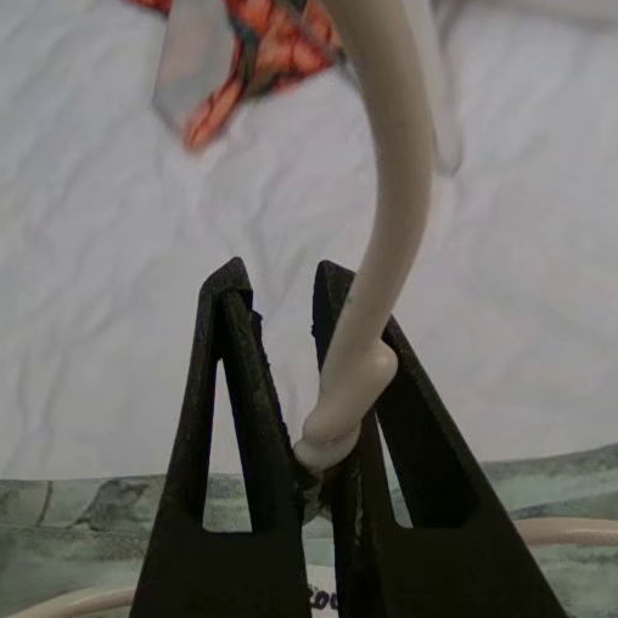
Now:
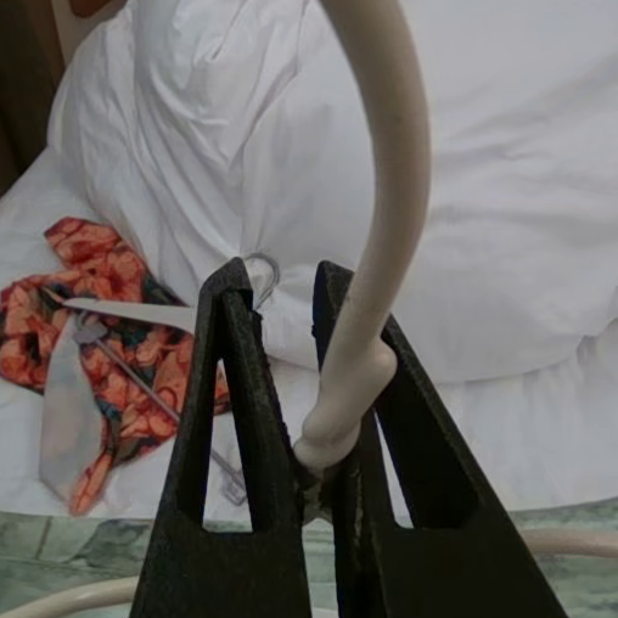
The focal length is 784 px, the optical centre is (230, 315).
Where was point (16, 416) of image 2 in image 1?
[133, 41]
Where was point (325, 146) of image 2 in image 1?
out of view
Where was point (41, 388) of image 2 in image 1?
[167, 8]
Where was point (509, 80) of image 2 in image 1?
out of view
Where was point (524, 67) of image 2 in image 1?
out of view
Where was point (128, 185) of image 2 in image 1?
out of view
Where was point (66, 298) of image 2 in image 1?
out of view
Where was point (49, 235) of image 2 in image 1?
out of view
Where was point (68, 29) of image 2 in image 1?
out of view
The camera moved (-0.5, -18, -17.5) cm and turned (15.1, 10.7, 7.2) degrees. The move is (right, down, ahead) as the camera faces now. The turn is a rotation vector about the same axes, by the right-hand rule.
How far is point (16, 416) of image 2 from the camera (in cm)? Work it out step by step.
Same point in image 1: (133, 41)
Lens distortion: small
With the camera's turn undone = (133, 41) rotated by (-15.1, -10.7, -7.2) degrees = (-33, 274)
Shift in y = 274 - 416 = -142 px
Pixels from centre = 274 - 315 = -41 px
Depth = (focal length * move down - pixels from centre * move ahead) / shift = (784 * (-18) - (-41) * (-17.5)) / (-142) = (-14112 - 717.5) / (-142) = -14829.5 / (-142) = 104.4 cm
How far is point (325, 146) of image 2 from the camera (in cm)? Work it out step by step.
Same point in image 1: out of view, so can't triangulate
Depth by eye ~ 90.7 cm
